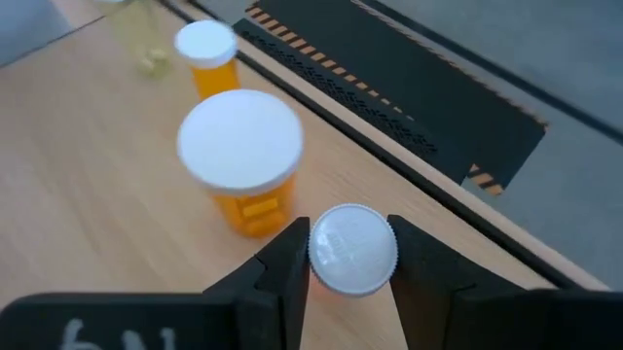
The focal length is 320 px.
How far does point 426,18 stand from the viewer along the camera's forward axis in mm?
1724

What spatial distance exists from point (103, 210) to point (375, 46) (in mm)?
1489

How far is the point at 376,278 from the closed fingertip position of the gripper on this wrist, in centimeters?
2.5

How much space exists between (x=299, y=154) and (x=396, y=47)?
1.543 meters

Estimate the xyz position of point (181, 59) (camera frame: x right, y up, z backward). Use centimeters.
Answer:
(-9.5, 8.3, -22.1)

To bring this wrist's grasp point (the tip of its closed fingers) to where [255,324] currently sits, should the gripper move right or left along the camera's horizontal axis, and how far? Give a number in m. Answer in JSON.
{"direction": "left", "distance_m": 0.021}

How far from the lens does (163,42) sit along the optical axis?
226 millimetres

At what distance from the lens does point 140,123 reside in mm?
195

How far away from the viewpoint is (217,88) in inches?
6.35

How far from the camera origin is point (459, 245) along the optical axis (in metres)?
0.170

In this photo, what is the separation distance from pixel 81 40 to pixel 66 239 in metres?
0.152

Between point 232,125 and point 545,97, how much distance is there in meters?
1.802

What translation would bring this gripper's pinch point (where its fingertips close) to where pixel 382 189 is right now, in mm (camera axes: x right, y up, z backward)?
(27, 11, -73)

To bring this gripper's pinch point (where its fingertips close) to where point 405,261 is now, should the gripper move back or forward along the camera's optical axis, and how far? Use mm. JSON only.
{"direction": "back", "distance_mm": 26}

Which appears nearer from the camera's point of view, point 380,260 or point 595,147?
point 380,260

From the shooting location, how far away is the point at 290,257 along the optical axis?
77 millimetres

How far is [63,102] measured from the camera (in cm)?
19.8

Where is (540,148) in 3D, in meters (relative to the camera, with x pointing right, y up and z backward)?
(0.949, 0.121, -1.323)

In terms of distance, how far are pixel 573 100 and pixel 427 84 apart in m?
0.750

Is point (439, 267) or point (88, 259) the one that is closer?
point (439, 267)

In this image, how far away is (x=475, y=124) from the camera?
129.3 centimetres

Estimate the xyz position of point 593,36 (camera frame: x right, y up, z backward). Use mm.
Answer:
(1533, 778, -1732)

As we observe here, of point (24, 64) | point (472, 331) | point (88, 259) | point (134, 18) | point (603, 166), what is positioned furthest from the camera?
point (603, 166)

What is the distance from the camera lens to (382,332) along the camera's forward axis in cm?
14.8

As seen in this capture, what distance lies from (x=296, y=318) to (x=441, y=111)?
4.473 ft

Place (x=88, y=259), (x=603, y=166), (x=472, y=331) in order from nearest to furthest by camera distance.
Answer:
(x=472, y=331) → (x=88, y=259) → (x=603, y=166)

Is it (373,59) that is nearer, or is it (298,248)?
(298,248)
